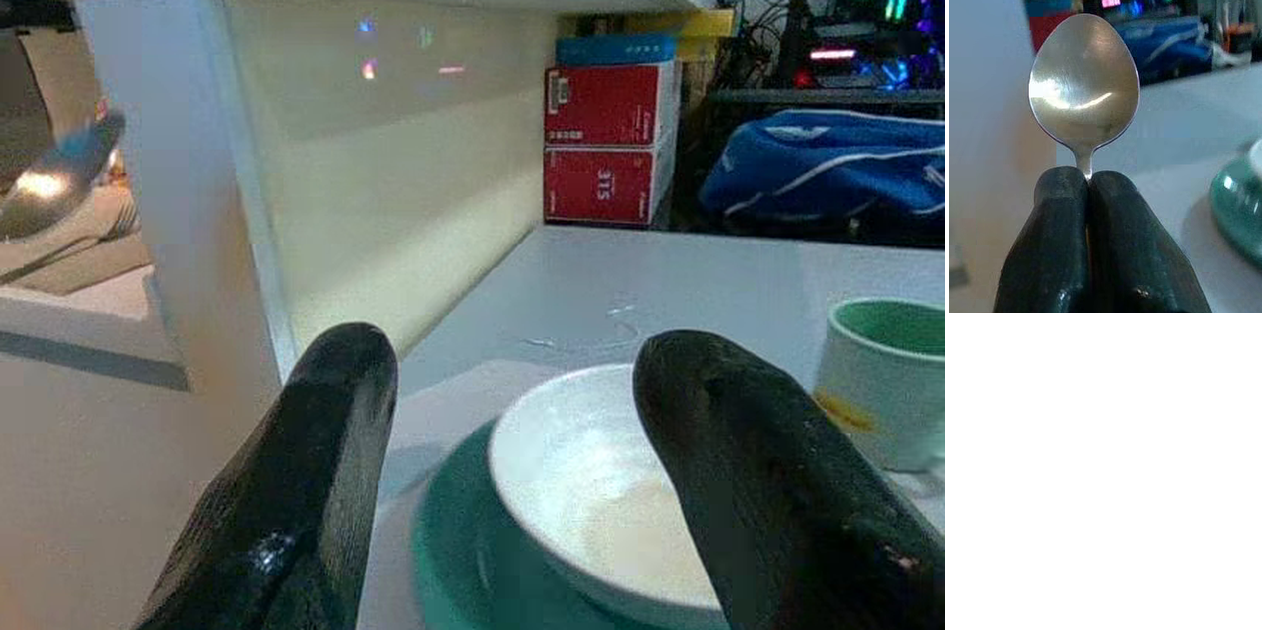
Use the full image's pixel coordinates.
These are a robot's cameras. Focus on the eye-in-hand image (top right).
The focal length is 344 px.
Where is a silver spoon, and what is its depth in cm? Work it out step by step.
Location: (1083, 86)
Edges: (1044, 42), (1125, 129)
Size in pixels = sqrt((1125 - 1044)**2 + (129 - 42)**2) = 119 px
True size ~ 4.7 cm
Distance from the camera = focal length * true size / size in pixels = 344 * 4.7 / 119 = 13.6 cm
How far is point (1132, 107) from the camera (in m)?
0.128
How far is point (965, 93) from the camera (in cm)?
21.3
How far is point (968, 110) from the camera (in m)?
0.219
